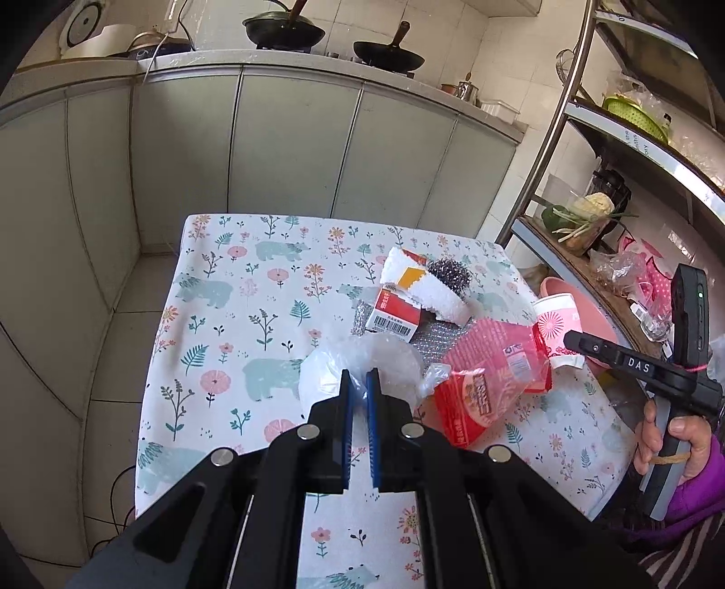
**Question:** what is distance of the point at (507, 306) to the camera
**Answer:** 35.5 cm

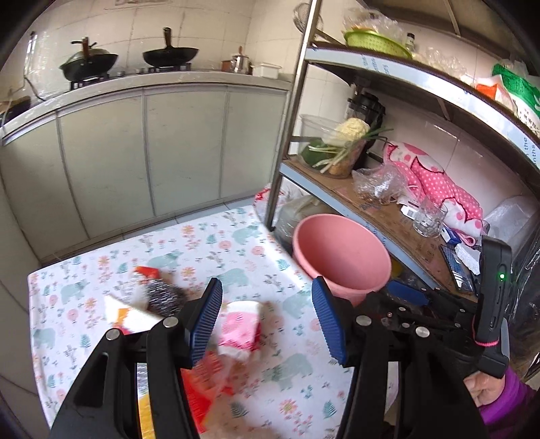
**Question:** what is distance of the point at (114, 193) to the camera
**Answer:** 75.1 cm

